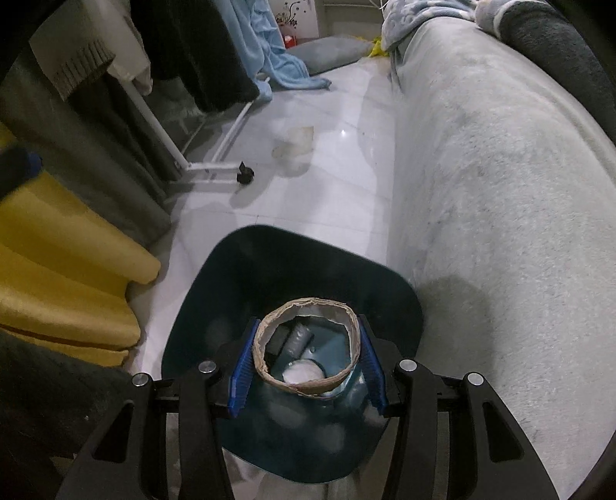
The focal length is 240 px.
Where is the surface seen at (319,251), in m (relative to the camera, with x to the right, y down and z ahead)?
(0.012, -0.007, 0.230)

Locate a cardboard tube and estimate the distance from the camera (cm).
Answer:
[308, 346], 44.2 cm

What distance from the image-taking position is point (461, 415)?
0.052 meters

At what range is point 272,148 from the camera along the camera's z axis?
664 millimetres

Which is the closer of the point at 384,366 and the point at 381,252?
the point at 384,366

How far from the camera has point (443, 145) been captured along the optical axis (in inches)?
6.80

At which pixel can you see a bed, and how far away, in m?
(500,192), 0.100 m

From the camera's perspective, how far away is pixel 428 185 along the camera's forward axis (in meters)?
0.199

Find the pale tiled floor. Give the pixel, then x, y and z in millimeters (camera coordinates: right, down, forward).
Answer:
[339,180], at (83, -204, 588)

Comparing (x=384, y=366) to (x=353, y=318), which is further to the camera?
(x=353, y=318)

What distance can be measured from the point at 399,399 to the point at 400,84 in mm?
697

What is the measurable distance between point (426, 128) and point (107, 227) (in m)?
0.612

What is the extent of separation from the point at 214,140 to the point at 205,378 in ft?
2.808

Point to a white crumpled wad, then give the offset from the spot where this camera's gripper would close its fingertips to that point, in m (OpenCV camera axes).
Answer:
[303,373], offset (-0.008, 0.177, 0.277)

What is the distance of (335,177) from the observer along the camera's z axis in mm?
594

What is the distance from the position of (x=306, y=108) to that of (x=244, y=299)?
72.8 centimetres

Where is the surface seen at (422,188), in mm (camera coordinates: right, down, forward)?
(120, -74, 219)

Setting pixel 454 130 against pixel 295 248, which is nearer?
pixel 454 130

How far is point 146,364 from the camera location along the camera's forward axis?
488 millimetres

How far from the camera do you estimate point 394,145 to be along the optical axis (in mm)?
613

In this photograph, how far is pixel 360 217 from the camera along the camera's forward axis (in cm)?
54.3

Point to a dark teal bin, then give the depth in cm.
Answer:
(246, 277), 29.9 cm
